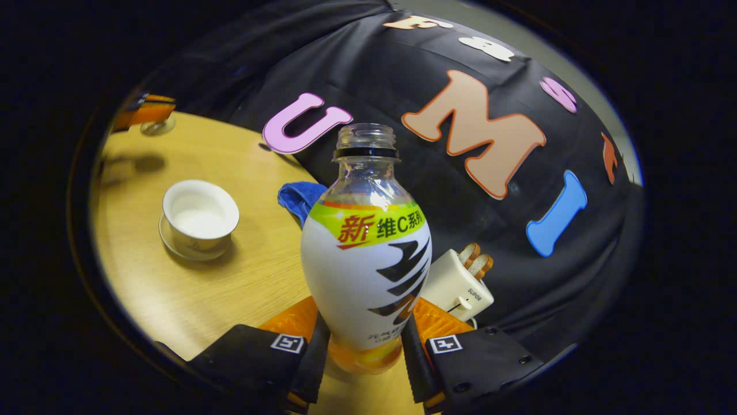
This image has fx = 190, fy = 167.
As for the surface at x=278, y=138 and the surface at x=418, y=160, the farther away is the surface at x=278, y=138.
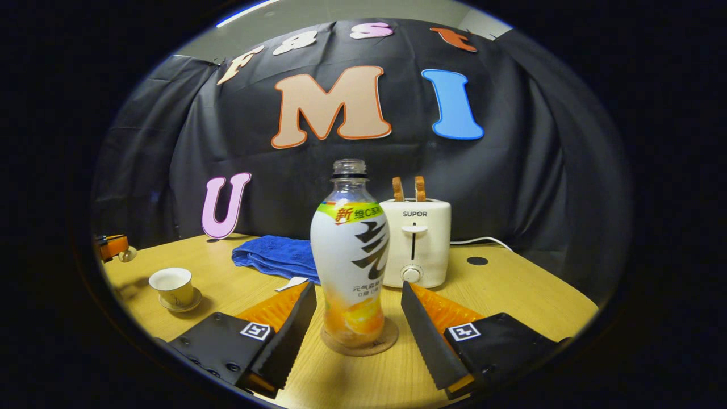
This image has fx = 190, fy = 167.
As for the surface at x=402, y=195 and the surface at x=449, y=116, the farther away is the surface at x=449, y=116.
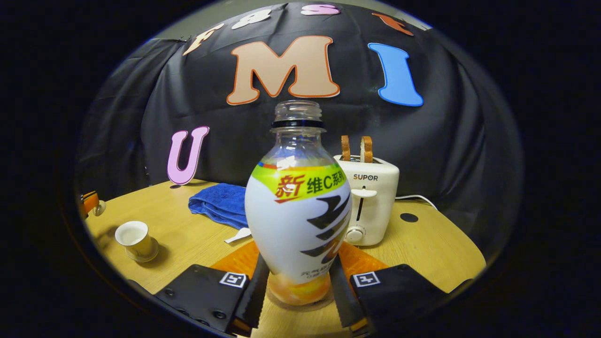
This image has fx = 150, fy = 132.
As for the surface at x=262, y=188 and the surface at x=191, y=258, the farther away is the surface at x=191, y=258.
